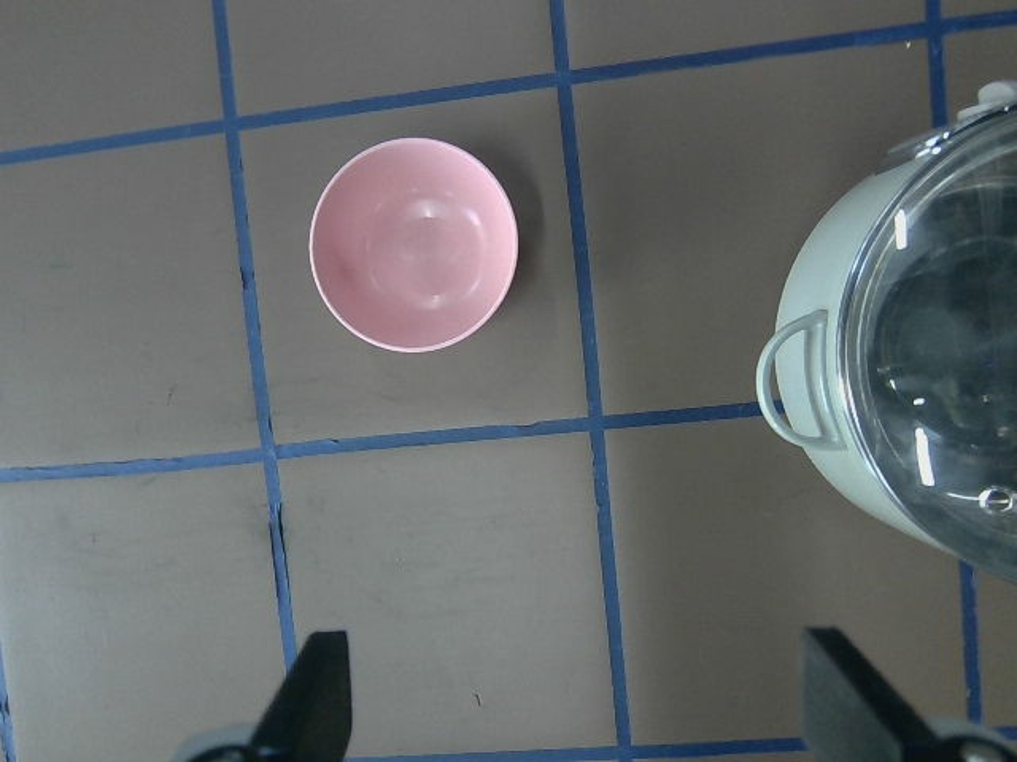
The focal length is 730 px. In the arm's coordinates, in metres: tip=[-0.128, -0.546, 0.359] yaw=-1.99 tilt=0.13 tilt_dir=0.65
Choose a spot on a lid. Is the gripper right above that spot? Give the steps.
Lid: pixel (927, 332)
Where the gripper would land: (587, 442)
Offset right in the picture ≈ 0.202 m
Offset up in the picture ≈ 0.073 m
Picture right, in the arm's axes = (cos(yaw), sin(yaw)) = (cos(-1.99), sin(-1.99)) = (-0.407, -0.913)
Picture up, in the arm's axes = (-sin(yaw), cos(yaw)) = (0.913, -0.407)
Move = offset right * picture right + offset up * picture up = 0.202 * (-0.407, -0.913) + 0.073 * (0.913, -0.407) = (-0.016, -0.214) m
Goal = tip + move = (-0.128, -0.546) + (-0.016, -0.214) = (-0.144, -0.760) m
Length of the move = sqrt((-0.016)^2 + (-0.214)^2) = 0.215 m
Lined up (within 0.02 m)? 0.215 >= 0.02, so no
